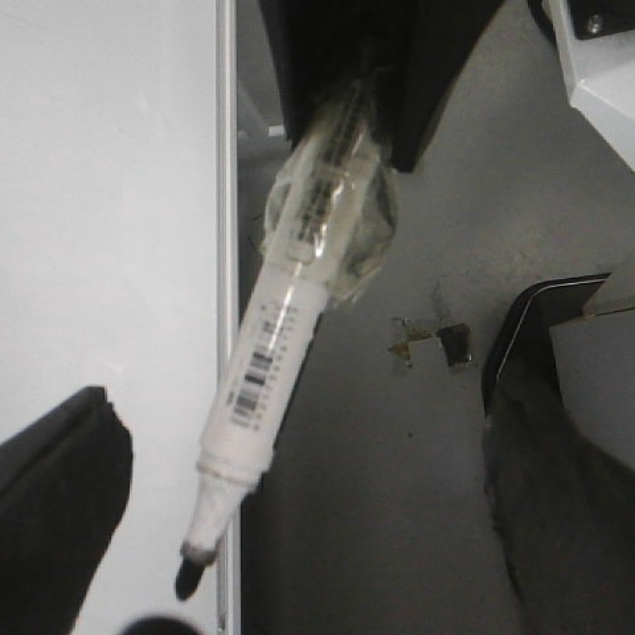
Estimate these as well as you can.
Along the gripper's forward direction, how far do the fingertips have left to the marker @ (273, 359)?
~19 mm
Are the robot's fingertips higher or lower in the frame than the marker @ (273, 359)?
lower
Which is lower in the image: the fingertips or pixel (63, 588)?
pixel (63, 588)
